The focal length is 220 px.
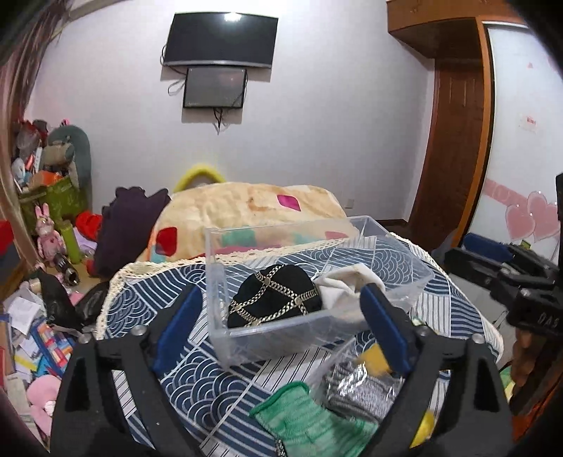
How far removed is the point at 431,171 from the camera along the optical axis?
71.66 inches

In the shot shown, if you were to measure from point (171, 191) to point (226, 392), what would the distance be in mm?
1507

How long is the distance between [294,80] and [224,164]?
80.3 centimetres

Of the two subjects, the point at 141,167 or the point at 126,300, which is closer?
the point at 126,300

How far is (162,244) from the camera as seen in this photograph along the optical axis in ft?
1.817

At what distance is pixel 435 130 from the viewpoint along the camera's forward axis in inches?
65.95

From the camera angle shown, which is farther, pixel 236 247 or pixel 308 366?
pixel 236 247

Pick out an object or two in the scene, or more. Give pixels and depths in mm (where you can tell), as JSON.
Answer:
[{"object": "clear plastic bin", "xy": [405, 253]}, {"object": "blue patterned cloth", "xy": [148, 309], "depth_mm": 232}, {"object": "green cloth", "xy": [310, 425]}, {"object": "white drawstring pouch", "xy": [347, 285], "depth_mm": 231}, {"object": "wooden door", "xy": [454, 148], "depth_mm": 1487}]

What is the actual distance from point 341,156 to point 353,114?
38.5 centimetres

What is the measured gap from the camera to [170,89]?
107.7 centimetres

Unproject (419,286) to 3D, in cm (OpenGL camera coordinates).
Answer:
(16.1, -6.9, -21.0)

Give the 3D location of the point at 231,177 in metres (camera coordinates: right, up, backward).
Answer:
(-0.362, 0.363, -1.507)

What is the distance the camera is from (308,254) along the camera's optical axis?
1.174ft

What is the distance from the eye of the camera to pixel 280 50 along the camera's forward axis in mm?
1156

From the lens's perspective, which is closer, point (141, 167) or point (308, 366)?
point (308, 366)

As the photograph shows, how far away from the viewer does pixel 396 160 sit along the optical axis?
1.888 m

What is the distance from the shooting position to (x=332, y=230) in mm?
335

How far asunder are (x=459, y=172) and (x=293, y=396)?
2.224 m
